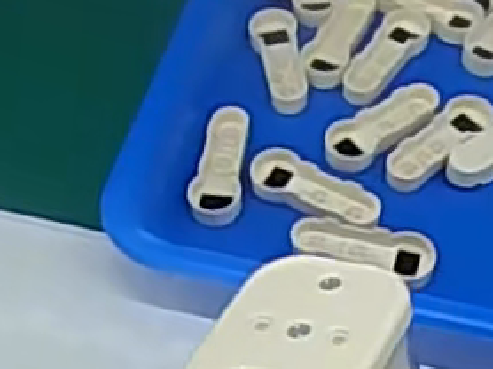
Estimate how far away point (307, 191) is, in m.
0.403
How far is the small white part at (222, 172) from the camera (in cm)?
41.6
